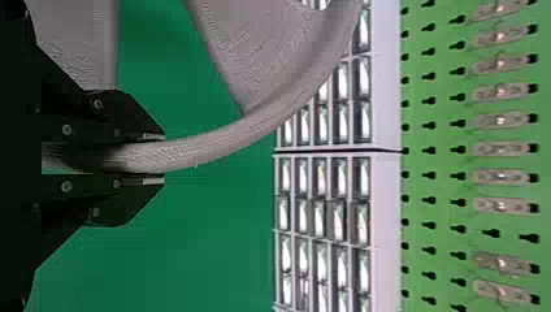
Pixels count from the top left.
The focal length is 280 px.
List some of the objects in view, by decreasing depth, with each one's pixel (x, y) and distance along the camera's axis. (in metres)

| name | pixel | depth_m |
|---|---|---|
| green perforated board | [442, 229] | 0.541 |
| metal bracket | [502, 63] | 0.487 |
| metal bracket | [499, 147] | 0.486 |
| metal bracket | [502, 91] | 0.485 |
| metal bracket | [503, 177] | 0.481 |
| metal bracket | [513, 33] | 0.477 |
| metal bracket | [504, 294] | 0.476 |
| metal bracket | [511, 265] | 0.473 |
| metal bracket | [516, 118] | 0.472 |
| metal bracket | [520, 207] | 0.467 |

